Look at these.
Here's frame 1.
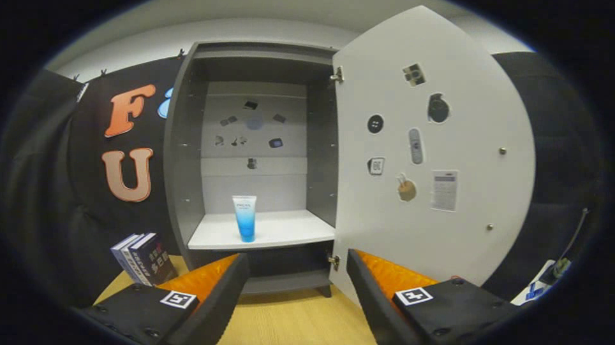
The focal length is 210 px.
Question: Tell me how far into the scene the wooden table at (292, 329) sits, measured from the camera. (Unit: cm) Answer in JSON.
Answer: {"result_cm": 37.2}

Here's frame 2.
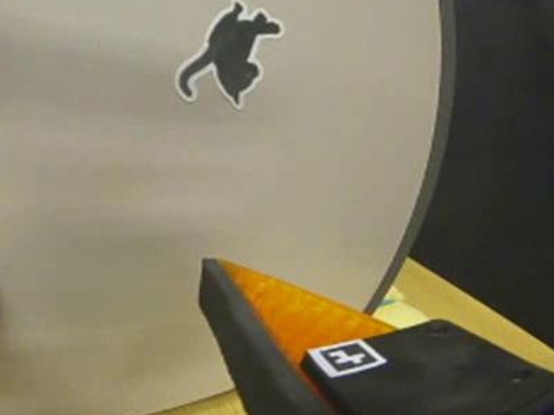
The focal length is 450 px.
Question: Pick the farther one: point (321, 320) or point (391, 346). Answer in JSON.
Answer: {"result": "point (321, 320)"}

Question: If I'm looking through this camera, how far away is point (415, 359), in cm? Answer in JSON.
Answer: {"result_cm": 9.5}

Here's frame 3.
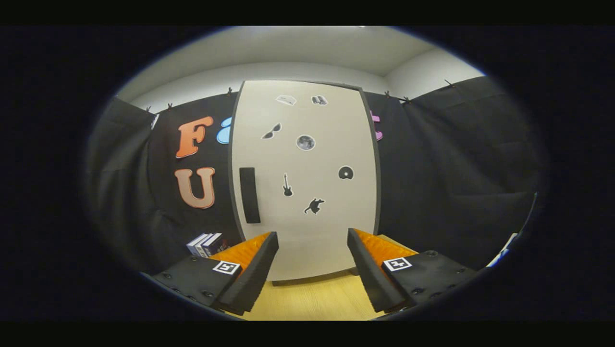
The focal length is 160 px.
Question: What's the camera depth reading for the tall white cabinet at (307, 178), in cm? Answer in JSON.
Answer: {"result_cm": 37.8}

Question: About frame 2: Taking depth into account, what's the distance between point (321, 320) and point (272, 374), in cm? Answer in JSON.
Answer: {"result_cm": 3.0}

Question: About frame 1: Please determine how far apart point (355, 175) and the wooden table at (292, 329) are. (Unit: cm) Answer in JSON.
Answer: {"result_cm": 45.8}

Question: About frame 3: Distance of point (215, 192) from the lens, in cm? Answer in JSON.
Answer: {"result_cm": 77.0}

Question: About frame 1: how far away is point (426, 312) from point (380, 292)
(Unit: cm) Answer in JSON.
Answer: {"result_cm": 3.2}

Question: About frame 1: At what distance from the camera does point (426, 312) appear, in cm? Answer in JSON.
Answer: {"result_cm": 5.5}

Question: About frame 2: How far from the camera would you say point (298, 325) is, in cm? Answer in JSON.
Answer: {"result_cm": 12.4}

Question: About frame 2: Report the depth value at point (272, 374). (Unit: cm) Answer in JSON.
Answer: {"result_cm": 9.9}

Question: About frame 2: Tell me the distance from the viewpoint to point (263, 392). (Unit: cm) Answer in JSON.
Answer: {"result_cm": 10.2}

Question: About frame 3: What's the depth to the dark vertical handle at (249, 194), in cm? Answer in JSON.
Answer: {"result_cm": 33.2}

